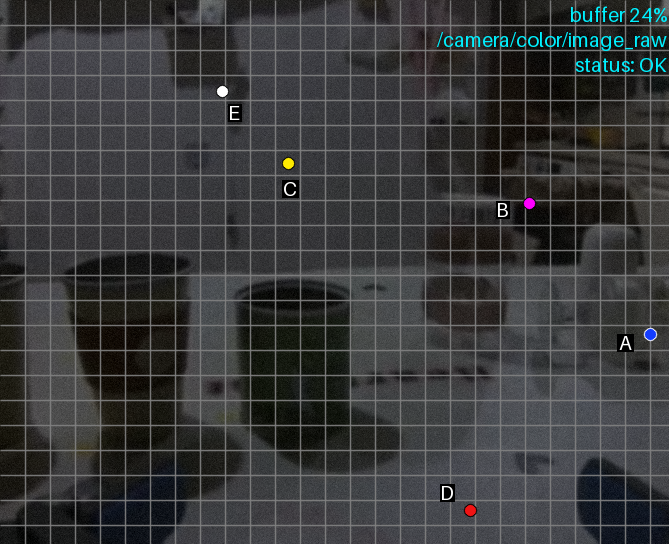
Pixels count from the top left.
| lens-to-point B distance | 5 ft |
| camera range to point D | 1 ft |
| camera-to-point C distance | 4 ft |
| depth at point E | 4 ft |
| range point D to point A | 1 ft |
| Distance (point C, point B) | 2 ft |
